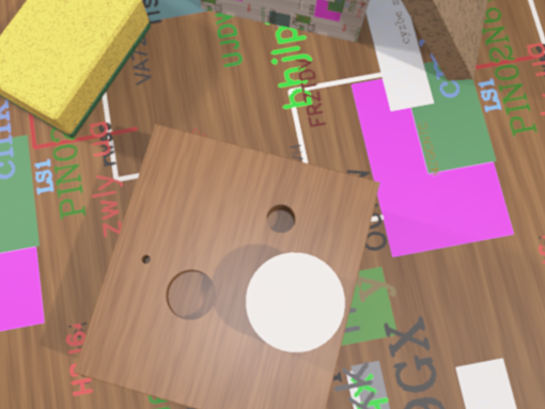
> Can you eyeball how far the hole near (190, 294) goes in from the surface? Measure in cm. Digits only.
0.8
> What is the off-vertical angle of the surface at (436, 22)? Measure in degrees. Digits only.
0
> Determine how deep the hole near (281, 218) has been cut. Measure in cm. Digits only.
1.5
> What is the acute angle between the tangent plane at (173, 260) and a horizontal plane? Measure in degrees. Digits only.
0
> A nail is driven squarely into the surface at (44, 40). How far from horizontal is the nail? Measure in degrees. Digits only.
90
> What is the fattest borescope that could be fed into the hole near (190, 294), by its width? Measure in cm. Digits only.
2.6
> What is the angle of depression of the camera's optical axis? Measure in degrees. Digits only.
77
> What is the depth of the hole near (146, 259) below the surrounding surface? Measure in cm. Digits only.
0.9
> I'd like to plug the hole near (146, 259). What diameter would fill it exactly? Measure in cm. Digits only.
0.5
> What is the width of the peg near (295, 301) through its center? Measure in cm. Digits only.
4.6
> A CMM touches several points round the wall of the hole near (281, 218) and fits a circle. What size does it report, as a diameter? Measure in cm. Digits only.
1.6
